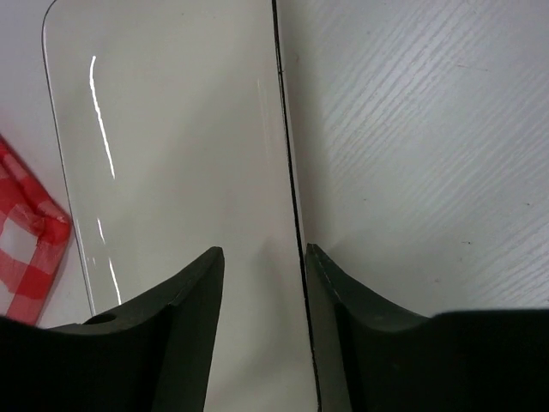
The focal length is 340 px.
The left-right offset of the red-and-white checked cloth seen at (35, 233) with respect to the end effector is 18 cm left.
Projected onto the approach axis, the distance from the fingertips to the red-and-white checked cloth comes to 7 cm.
